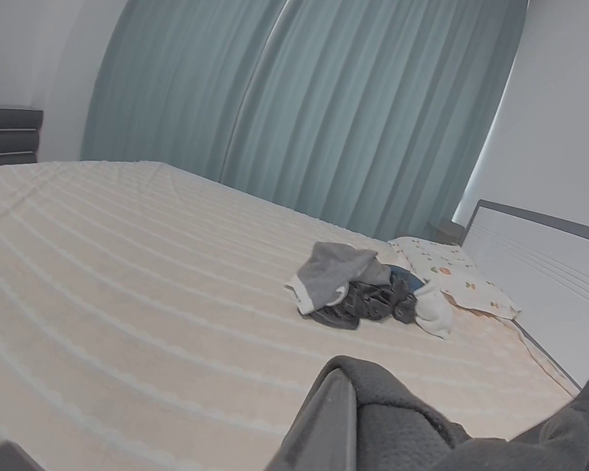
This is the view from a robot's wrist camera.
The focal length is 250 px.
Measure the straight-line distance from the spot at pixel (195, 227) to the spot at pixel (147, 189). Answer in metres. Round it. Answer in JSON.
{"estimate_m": 0.4}
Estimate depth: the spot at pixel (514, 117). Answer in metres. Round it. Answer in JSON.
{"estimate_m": 1.1}
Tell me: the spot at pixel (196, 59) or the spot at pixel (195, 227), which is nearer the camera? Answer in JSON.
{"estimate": "spot at pixel (195, 227)"}
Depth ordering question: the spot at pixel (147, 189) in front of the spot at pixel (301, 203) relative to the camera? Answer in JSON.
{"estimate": true}
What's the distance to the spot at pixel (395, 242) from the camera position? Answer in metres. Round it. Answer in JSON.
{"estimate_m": 1.3}
